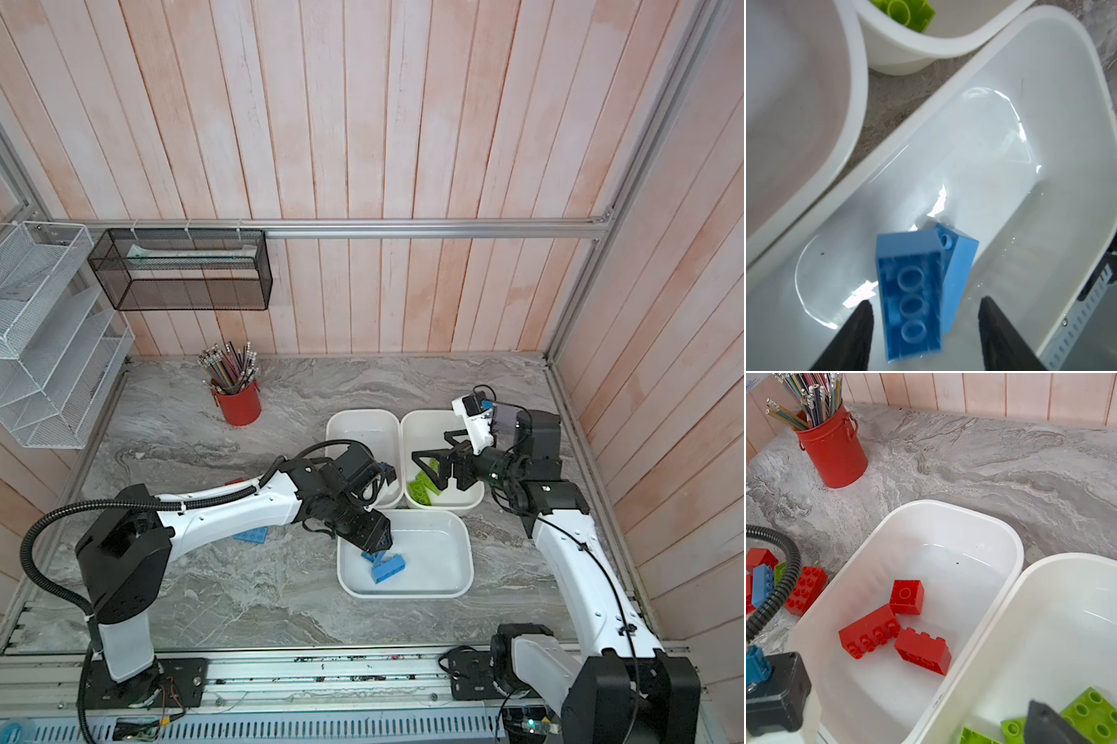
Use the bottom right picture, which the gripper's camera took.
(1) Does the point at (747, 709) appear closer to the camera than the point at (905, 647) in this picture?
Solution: yes
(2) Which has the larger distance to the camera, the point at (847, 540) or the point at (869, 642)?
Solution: the point at (847, 540)
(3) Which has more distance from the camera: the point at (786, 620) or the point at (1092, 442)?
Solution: the point at (1092, 442)
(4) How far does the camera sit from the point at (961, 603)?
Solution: 35.9 cm
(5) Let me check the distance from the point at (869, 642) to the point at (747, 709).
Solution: 18.7 cm
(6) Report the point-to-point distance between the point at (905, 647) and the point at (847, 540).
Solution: 21.2 cm
